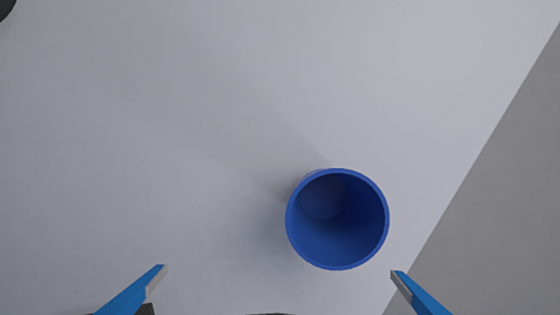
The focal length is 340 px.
**Question:** What distance separates the cup near (337, 219) from the camera?
**Answer:** about 29.2 centimetres

**Question:** How far apart are the cup near (337, 219) and the spot at (386, 12) in real space, point to point?
**Answer:** about 17.9 centimetres

**Question:** Please report the distance between the lens and the spot at (386, 12).
**Answer:** about 28.7 centimetres

**Question:** Which is farther out, the spot at (415, 276) or the spot at (384, 148)?
**Answer:** the spot at (415, 276)

**Question:** From where this photo was taken, how far away is the spot at (179, 222)?
**Answer:** about 30.5 centimetres

**Question:** which is deeper the spot at (488, 283) or the spot at (195, 6)
**Answer:** the spot at (488, 283)

**Question:** The spot at (389, 85) — depth?
**Answer:** about 29.3 centimetres

**Question:** Next, the distance between the spot at (195, 6) and the spot at (389, 85).
**Answer:** about 17.8 centimetres

